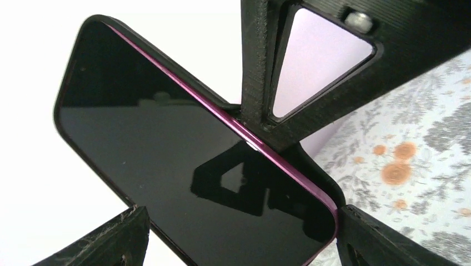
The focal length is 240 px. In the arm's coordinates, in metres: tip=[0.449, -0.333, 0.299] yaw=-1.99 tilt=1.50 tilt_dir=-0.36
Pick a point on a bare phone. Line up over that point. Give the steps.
Bare phone: pixel (241, 213)
Spot straight below the gripper: (284, 251)
Offset right in the picture ≈ -0.007 m
Offset up in the picture ≈ 0.013 m
Picture right, in the arm's axes = (cos(yaw), sin(yaw)) = (cos(-1.99), sin(-1.99)) = (-0.407, -0.913)
Picture up, in the arm's axes = (-sin(yaw), cos(yaw)) = (0.913, -0.407)
Move = offset right * picture right + offset up * picture up = -0.007 * (-0.407, -0.913) + 0.013 * (0.913, -0.407) = (0.015, 0.001) m
New position = tip + move = (0.449, -0.333) + (0.015, 0.001) = (0.464, -0.332) m
Distance to move = sqrt(0.015^2 + 0.001^2) = 0.015 m
Lined up to begin with (within 0.02 m)? 0.015 < 0.02, so yes
